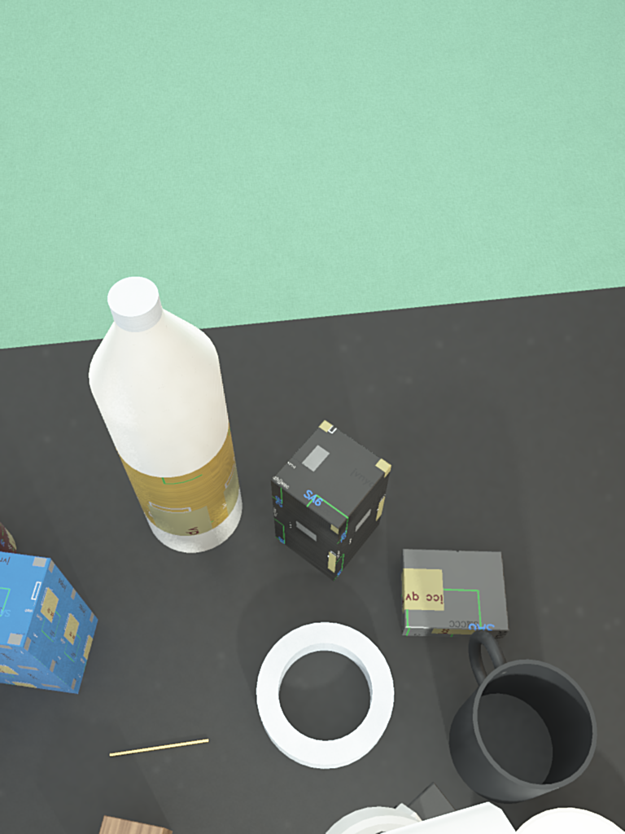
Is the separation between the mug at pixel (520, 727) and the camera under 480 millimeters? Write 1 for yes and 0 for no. 0
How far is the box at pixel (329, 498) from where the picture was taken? Estimated at 622 millimeters.
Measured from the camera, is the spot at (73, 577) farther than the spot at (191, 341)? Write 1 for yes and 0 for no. 1
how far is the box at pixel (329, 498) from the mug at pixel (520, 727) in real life They're about 245 millimeters apart.
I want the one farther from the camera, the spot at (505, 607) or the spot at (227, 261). The spot at (227, 261) is further.
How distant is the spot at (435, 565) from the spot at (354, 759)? About 171 millimeters apart.
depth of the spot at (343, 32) The camera is 2183 millimeters from the spot at (343, 32).
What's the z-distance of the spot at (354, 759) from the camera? Depth: 628 millimeters.
